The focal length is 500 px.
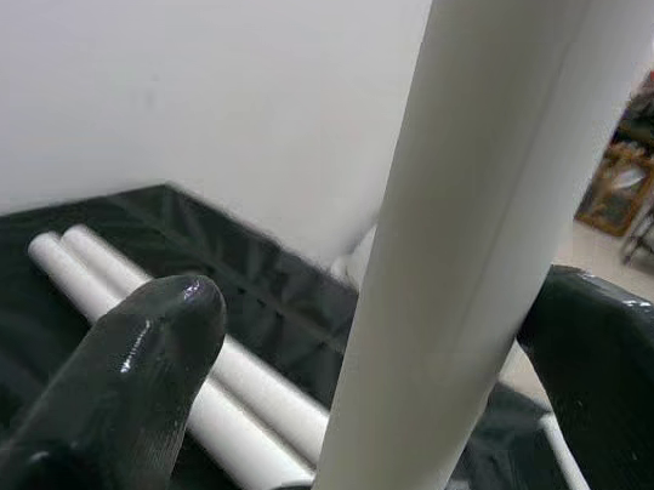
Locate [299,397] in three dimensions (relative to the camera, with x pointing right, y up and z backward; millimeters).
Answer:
(-22, -123, -394)

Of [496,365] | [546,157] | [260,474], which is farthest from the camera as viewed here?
[260,474]

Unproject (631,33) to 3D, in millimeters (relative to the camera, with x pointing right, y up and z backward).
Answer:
(38, 26, -62)

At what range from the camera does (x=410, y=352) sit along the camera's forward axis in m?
0.081

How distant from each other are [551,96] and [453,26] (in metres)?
0.016

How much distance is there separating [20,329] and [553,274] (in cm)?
42.9

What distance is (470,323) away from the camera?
3.11 inches

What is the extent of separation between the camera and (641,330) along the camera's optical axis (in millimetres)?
68

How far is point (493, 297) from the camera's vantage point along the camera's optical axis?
78 mm

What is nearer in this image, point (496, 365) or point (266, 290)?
point (496, 365)

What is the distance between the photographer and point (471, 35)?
0.209 feet

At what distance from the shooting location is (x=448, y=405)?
0.280 feet

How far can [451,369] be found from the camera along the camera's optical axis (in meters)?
0.082

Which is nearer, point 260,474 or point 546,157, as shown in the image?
point 546,157

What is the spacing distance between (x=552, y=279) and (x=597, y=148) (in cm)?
2.5

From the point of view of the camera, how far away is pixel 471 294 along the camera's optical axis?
3.01 inches

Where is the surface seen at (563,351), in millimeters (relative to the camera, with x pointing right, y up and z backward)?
(40, -18, -83)

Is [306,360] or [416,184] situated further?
[306,360]

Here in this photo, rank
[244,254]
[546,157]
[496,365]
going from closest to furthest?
1. [546,157]
2. [496,365]
3. [244,254]

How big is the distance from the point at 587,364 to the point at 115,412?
0.225 feet

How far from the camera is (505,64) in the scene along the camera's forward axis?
0.206ft

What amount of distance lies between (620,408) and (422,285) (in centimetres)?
3.2
